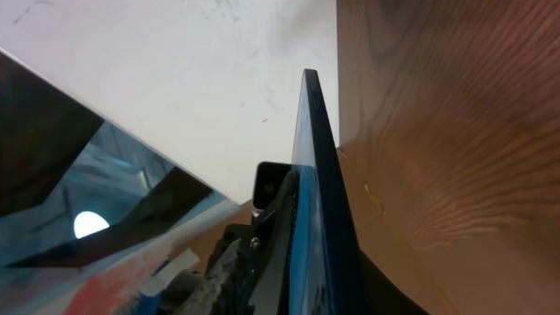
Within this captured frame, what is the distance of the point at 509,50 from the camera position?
0.213 m

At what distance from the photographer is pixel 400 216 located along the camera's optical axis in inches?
27.48

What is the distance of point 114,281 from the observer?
0.846m

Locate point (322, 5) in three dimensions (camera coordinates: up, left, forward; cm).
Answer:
(20.6, -5.7, 39.8)

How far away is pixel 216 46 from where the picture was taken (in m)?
0.368

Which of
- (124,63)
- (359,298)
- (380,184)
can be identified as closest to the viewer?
(359,298)

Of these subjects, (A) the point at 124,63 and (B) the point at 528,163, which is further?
(A) the point at 124,63

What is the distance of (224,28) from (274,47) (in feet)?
0.289

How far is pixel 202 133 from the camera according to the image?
0.507 meters

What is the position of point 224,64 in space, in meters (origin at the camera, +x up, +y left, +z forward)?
(0.125, 0.074, 0.400)

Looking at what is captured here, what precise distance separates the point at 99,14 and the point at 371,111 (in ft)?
1.342

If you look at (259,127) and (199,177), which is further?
(199,177)

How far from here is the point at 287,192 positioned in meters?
0.133

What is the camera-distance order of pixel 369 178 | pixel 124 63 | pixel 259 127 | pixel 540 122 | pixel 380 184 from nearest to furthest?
pixel 540 122, pixel 124 63, pixel 259 127, pixel 380 184, pixel 369 178

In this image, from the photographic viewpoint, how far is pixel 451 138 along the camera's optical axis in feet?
1.112

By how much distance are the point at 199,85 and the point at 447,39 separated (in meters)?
0.299

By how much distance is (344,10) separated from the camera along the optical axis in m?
0.404

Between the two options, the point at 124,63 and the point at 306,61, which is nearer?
the point at 124,63

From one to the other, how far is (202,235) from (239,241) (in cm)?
70.0

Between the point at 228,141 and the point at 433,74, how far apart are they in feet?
1.208

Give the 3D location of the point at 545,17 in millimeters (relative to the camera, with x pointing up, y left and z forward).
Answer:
(85, -162, 180)

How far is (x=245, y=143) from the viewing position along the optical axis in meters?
0.602

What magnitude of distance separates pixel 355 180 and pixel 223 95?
0.545m
